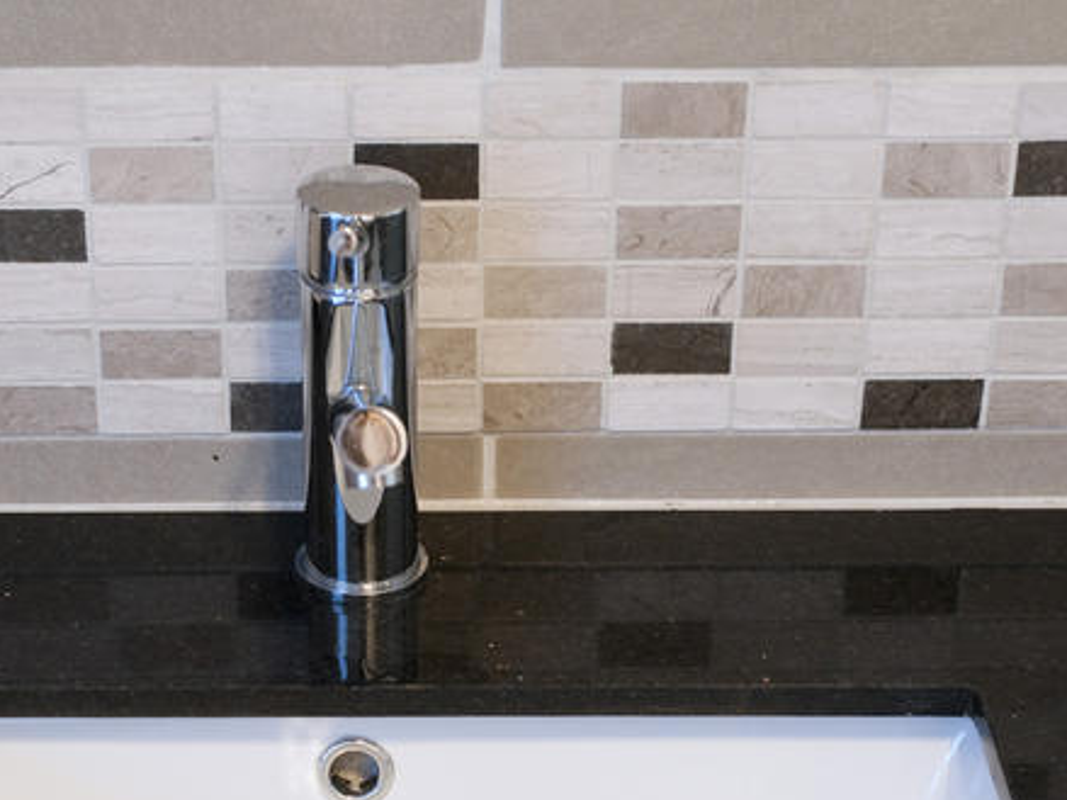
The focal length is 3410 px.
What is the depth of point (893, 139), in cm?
129.2
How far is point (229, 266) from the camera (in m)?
1.323
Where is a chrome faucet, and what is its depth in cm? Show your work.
Position in the image: (358, 380)
Endpoints: (358, 166), (363, 594)
Size in pixels = sqrt((363 - 358)**2 + (594 - 166)**2) = 428 px
Actual size ~ 15.7 cm
Distance = focal length * actual size / size in pixels = 3410 * 15.7 / 428 = 125.1 cm
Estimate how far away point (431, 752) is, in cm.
127.8
